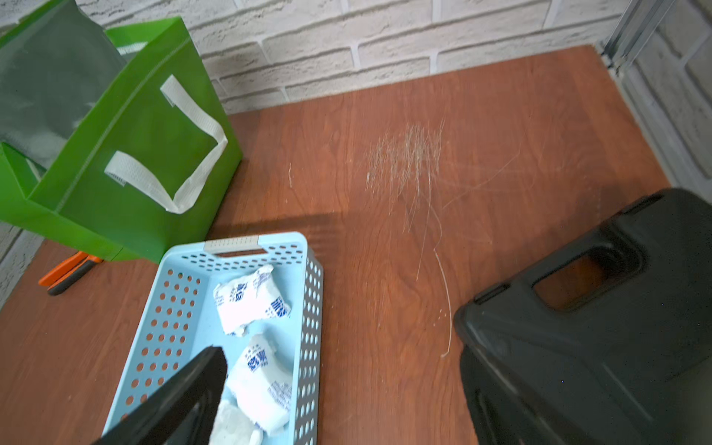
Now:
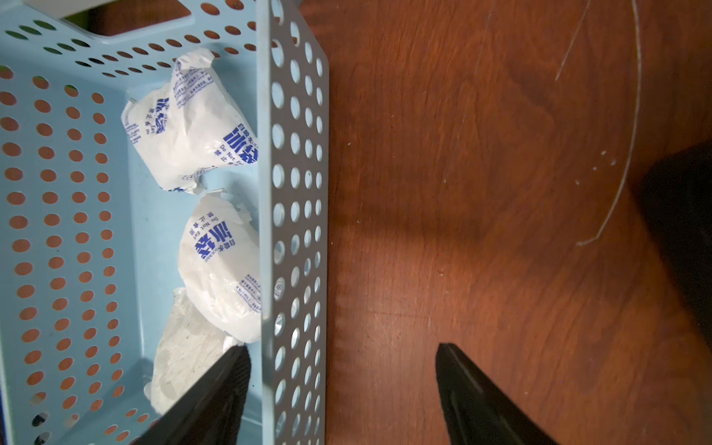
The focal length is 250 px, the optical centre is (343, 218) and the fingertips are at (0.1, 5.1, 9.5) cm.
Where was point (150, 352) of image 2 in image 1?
out of view
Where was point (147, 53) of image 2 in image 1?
[238, 263]
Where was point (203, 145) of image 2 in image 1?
[261, 308]
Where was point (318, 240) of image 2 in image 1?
[315, 359]
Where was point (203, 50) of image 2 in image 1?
[269, 265]
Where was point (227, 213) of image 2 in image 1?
[265, 345]
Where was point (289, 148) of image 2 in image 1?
[306, 309]
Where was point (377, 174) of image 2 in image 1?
[346, 322]
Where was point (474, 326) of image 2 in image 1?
[403, 413]
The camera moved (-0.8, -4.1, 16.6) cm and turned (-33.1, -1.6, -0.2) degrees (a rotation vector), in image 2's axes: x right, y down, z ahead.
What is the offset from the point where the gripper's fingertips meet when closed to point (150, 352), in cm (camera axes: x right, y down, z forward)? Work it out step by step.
Match in image 1: out of view, so can't triangulate
Depth ≈ 23.4 cm
Right of the camera ≈ -18.1 cm
Down from the camera ≈ 11.7 cm
From the fingertips = (right, down, depth) - fingertips = (-18.1, 11.7, 23.4) - (0.1, 5.1, 9.5) = (-18.2, 6.6, 13.9) cm
Is that point where the fingertips would close? no
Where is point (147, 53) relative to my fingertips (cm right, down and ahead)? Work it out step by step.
Match in image 1: (238, 263)
Lens distortion: small
Without the rotation = (238, 263) rotated by (33.1, 1.6, 0.2) degrees = (240, 112)
Shift in x = 240 - 147 = 93 px
Pixels from centre = 240 - 343 = -103 px
Depth = (focal length · move right - pixels from centre · move ahead) / shift = (250 · (-0.8) - (-103) · 16.6) / 93 = (-200 - (-1709.8)) / 93 = 1509.8 / 93 = 16.2 cm
Right of the camera ≈ -12.7 cm
Down from the camera ≈ -10.0 cm
From the fingertips = (right, down, depth) - fingertips = (-12.7, -10.0, 16.2) - (0.1, 5.1, 9.5) = (-12.8, -15.1, 6.7) cm
Is that point where the fingertips would close? no
